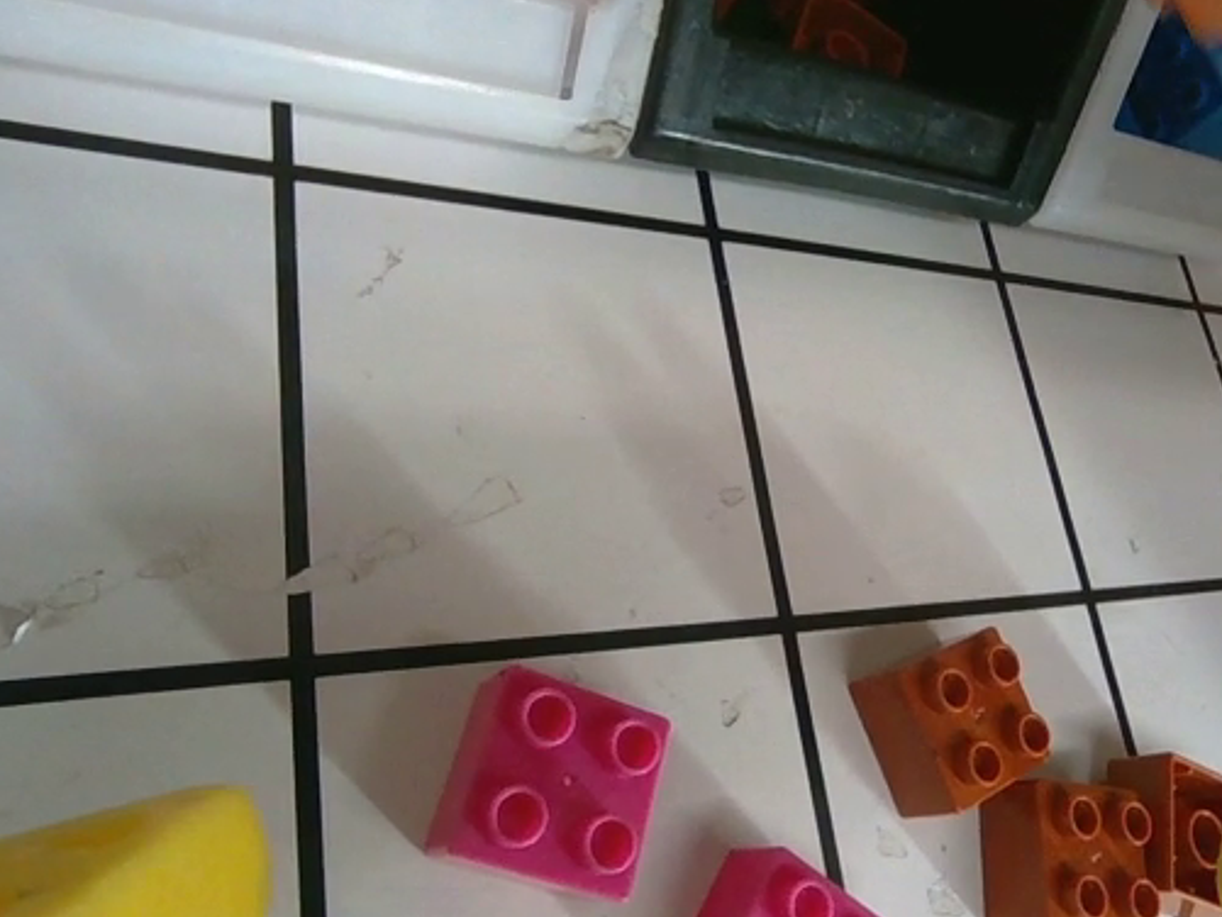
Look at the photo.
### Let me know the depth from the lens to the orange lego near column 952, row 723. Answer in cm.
20.3

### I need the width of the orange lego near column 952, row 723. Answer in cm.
3.6

